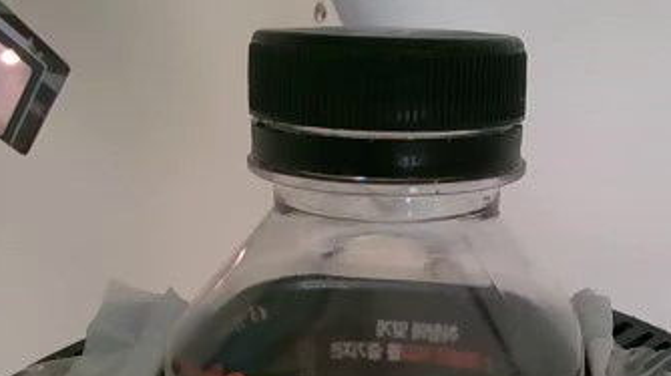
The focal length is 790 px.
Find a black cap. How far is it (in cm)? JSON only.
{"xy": [398, 83], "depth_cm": 9.3}
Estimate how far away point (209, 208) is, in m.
0.566
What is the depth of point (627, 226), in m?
0.824
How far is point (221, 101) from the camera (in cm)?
54.2
